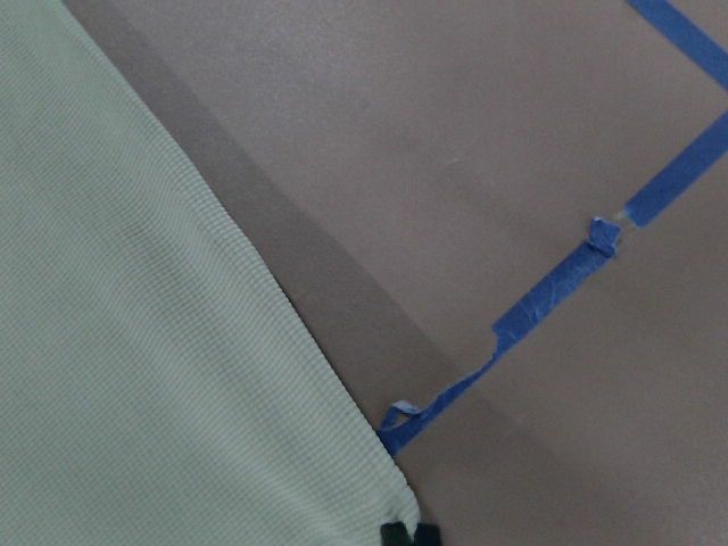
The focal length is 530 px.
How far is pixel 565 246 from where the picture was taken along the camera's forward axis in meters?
0.18

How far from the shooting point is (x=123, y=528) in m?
0.18

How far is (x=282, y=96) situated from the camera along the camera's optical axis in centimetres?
20.0

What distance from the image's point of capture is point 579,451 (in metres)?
0.17

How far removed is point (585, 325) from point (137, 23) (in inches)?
8.12

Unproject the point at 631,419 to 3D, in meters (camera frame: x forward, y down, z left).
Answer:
(0.171, 0.048, -0.087)

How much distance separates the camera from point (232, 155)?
0.653 feet

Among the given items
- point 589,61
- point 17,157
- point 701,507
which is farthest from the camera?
point 17,157

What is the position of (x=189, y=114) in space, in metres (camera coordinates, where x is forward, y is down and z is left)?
(0.203, -0.061, 0.068)

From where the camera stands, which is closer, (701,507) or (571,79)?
(701,507)

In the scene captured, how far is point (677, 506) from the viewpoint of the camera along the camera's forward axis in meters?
0.17

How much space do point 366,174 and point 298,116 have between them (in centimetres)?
3.5

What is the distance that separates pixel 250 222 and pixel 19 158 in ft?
0.33

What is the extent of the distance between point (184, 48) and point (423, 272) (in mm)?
129

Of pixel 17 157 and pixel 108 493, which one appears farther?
pixel 17 157

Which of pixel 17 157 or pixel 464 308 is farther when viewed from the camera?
pixel 17 157

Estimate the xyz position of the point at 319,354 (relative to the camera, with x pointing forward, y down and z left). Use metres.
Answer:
(0.174, 0.027, 0.015)

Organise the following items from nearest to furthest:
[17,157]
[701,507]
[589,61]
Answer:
[701,507]
[589,61]
[17,157]

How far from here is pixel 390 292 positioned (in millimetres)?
186

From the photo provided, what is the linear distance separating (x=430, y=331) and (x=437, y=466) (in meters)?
0.04

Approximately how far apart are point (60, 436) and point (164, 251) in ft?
0.25

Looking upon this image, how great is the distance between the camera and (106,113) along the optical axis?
8.07 inches

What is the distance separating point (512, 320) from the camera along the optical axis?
0.18 m
